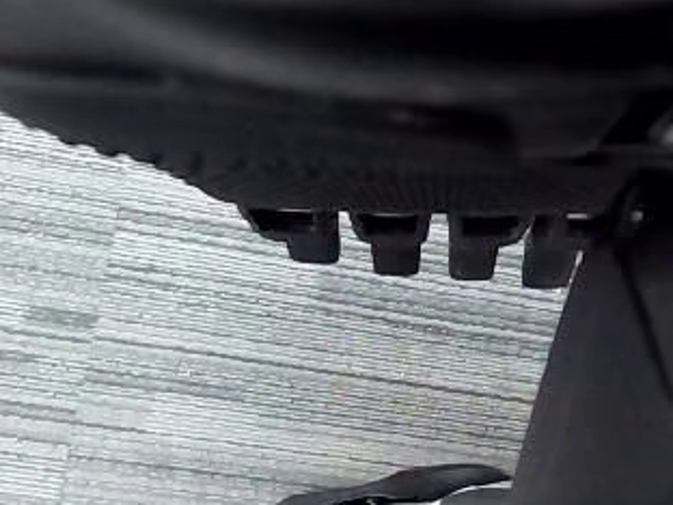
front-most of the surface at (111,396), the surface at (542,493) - The surface at (542,493)
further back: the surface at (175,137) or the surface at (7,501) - The surface at (7,501)
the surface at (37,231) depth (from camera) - 52.2 cm
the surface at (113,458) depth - 49.0 cm
